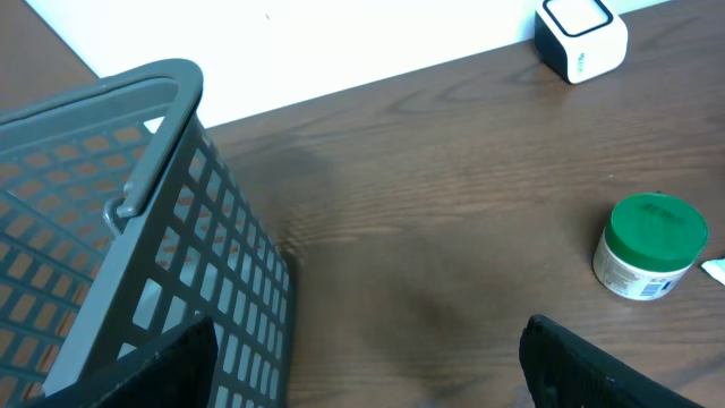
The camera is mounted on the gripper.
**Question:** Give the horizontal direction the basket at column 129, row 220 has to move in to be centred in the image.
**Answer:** right

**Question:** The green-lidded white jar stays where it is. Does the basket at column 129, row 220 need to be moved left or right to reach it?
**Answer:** right

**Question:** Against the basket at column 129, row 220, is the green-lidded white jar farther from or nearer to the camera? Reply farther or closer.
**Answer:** farther

